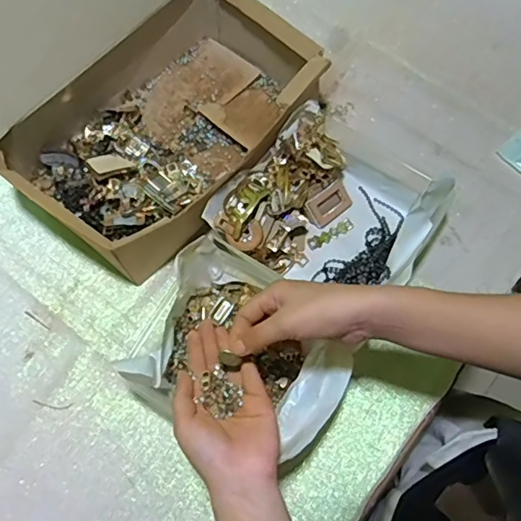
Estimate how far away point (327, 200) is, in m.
0.624
